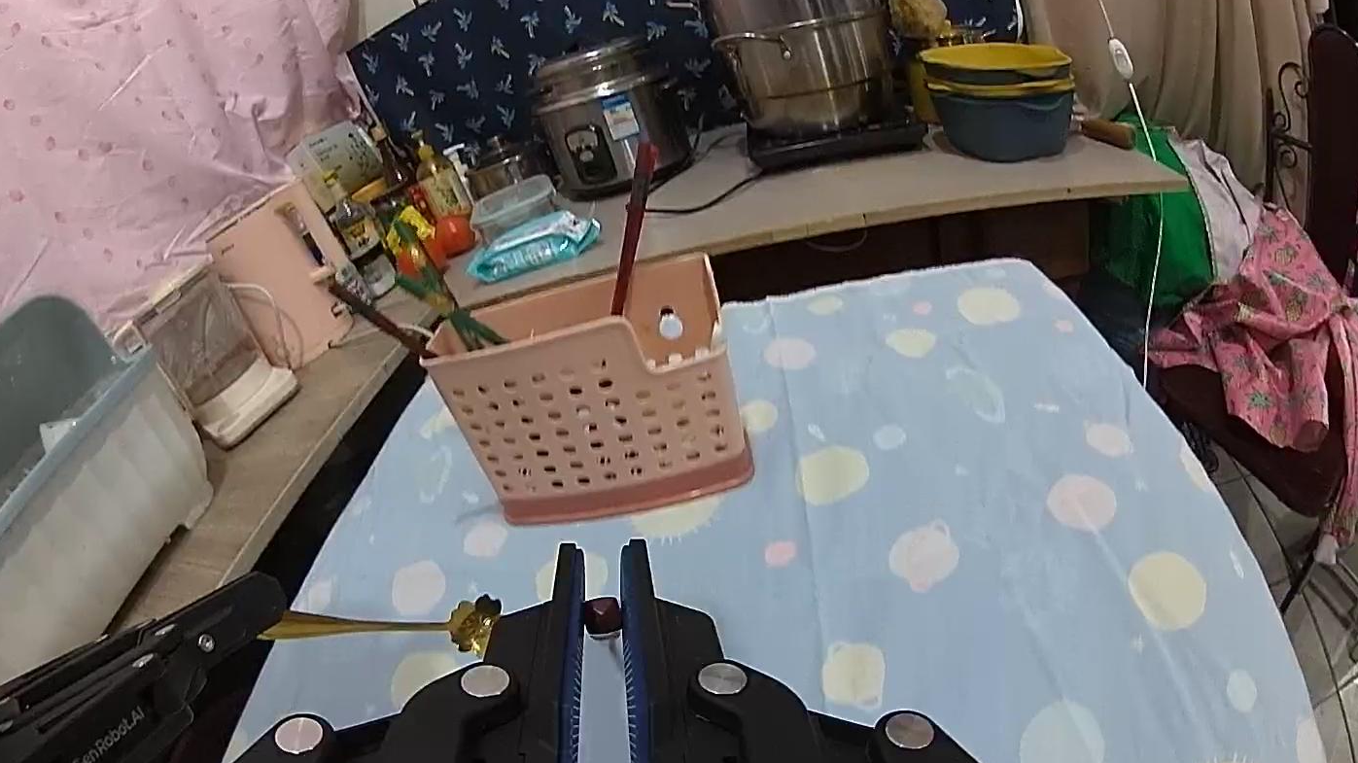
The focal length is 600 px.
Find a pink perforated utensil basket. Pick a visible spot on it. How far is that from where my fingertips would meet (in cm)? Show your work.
Where the fingertips would meet: pixel (609, 580), depth: about 12.9 cm
Pink perforated utensil basket: pixel (576, 430), depth: about 38.2 cm
Ahead = object depth - fingertip depth = 38.2 - 12.9 = 25.3 cm
Right of the fingertips: about -1.9 cm
Down from the fingertips: about -2.7 cm
Total distance = sqrt(ahead^2 + right^2 + down^2) = sqrt(25.3^2 + (-1.9)^2 + (-2.7)^2) = 25.5 cm
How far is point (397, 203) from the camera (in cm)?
111.3
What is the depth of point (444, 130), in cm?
128.9
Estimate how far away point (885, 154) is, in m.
0.779
